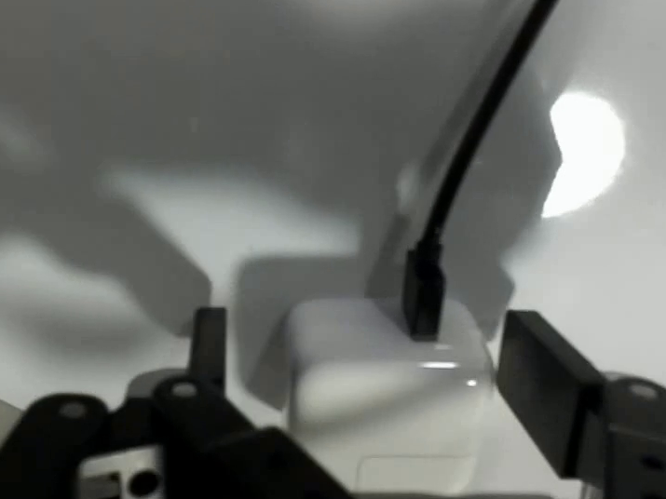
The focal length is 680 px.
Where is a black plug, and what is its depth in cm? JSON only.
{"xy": [425, 283], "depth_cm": 15.0}
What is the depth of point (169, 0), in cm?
13.4
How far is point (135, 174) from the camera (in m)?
0.155
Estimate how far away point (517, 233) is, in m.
0.162
